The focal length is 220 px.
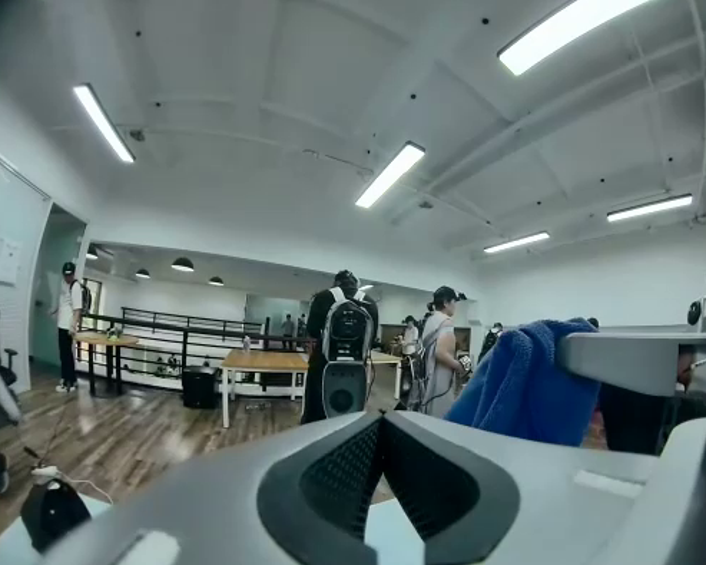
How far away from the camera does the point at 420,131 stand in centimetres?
226.5

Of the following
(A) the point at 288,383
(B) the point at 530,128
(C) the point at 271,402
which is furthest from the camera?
(A) the point at 288,383

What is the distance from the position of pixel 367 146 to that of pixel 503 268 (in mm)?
4142

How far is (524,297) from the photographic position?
3.884 meters

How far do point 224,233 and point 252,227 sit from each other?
450 millimetres

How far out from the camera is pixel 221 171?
10.497ft

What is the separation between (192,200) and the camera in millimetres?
3001

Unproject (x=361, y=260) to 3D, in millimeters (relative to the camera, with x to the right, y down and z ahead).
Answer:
(153, -410, 3964)

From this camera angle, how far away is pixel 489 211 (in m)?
3.289

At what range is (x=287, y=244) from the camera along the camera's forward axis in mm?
3510

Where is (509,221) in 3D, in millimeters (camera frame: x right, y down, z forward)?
(2836, -1201, 3350)

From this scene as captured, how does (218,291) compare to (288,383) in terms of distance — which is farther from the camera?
(218,291)

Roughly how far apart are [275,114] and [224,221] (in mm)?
1743

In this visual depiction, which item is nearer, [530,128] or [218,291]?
[530,128]

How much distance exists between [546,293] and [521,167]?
2.819m

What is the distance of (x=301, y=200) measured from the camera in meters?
3.679

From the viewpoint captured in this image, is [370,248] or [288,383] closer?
[288,383]

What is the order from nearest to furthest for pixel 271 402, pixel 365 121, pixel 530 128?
1. pixel 530 128
2. pixel 365 121
3. pixel 271 402

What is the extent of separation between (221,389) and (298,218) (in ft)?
9.702

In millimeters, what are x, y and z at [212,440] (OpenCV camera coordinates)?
(-1400, 1461, 1594)

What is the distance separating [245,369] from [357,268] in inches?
97.44

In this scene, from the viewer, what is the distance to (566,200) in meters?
2.332

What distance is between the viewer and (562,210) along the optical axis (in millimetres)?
2465
